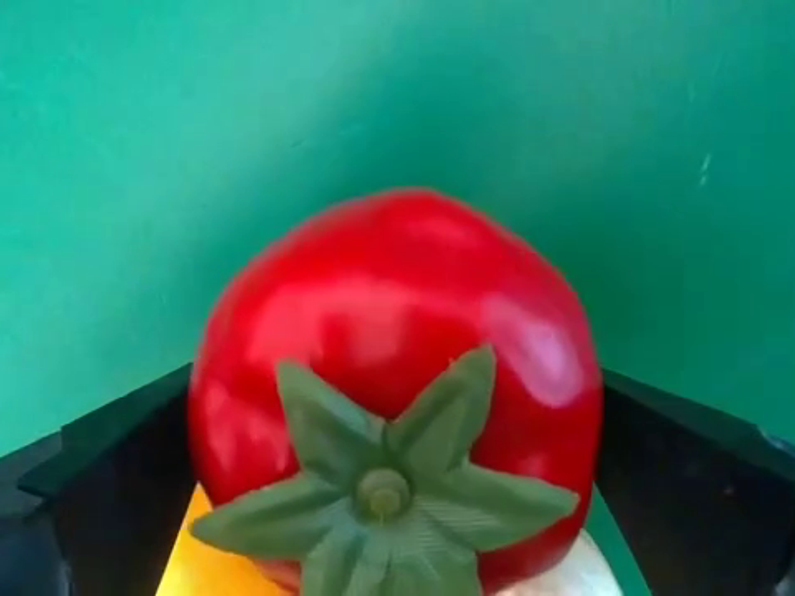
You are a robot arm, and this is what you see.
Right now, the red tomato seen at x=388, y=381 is 4 centimeters from the gripper tips.
